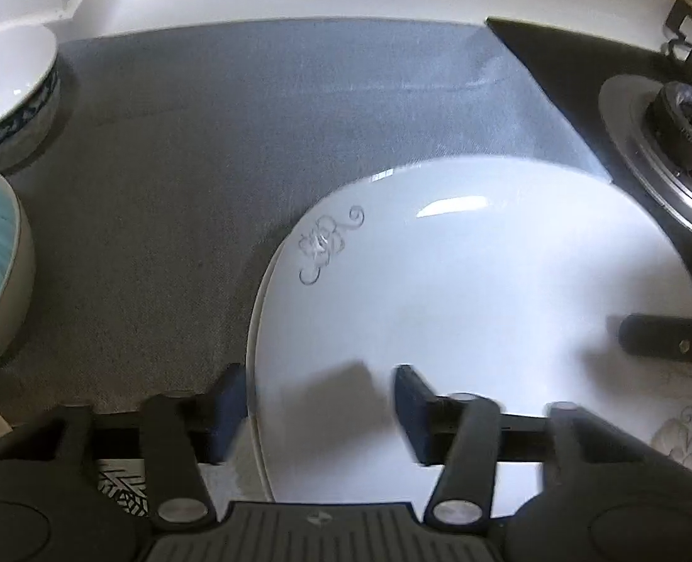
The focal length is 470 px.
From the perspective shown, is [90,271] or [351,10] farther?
[351,10]

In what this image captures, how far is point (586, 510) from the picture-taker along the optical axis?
0.188 ft

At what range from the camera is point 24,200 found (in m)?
0.245

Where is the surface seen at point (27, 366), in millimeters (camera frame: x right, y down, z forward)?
(-164, 47, 200)

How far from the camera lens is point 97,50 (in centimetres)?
29.7

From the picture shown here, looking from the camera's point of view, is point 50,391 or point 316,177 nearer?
point 50,391

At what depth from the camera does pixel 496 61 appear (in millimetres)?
339

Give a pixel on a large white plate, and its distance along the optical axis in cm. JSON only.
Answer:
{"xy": [468, 295], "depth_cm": 19.0}

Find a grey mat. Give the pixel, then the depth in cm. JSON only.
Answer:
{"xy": [223, 137], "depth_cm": 27.9}

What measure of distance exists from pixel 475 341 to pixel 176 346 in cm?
13.8

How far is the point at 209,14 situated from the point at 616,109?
361 mm

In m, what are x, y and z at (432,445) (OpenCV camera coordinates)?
(0.019, 0.036, 0.098)

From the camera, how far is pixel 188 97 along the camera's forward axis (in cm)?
29.4

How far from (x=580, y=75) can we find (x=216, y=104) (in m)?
0.309

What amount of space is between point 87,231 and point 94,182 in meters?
0.037

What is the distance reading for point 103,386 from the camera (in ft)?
0.660

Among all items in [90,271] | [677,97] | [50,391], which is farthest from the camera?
[677,97]

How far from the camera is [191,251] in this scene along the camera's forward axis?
240 mm

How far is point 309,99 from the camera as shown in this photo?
0.301 m
